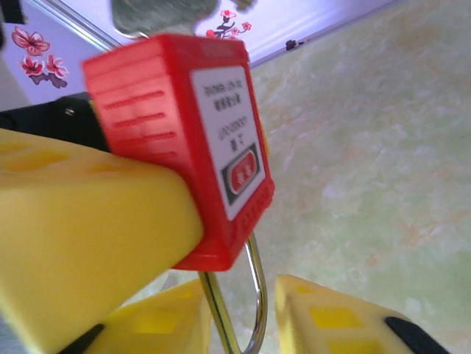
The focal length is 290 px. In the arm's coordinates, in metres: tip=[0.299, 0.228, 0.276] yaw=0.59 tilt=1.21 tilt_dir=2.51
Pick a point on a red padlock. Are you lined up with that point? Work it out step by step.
Red padlock: pixel (172, 95)
Where the gripper would land if it went straight down: (451, 349)
Error right in the picture ≈ 0.038 m (measured parallel to the ground, though from here the point appears left of the landing spot)
Error up in the picture ≈ 0.012 m
Picture right, in the arm's axes = (cos(yaw), sin(yaw)) = (cos(0.59), sin(0.59)) = (0.831, 0.556)
Picture up, in the arm's axes = (-sin(yaw), cos(yaw)) = (-0.556, 0.831)
Move = error right * picture right + error up * picture up = 0.038 * (0.831, 0.556) + 0.012 * (-0.556, 0.831) = (0.025, 0.031) m
Goal = tip + move = (0.299, 0.228) + (0.025, 0.031) = (0.324, 0.259) m
Distance to move = sqrt(0.025^2 + 0.031^2) = 0.040 m
Lined up (within 0.02 m)? 0.040 >= 0.02, so no
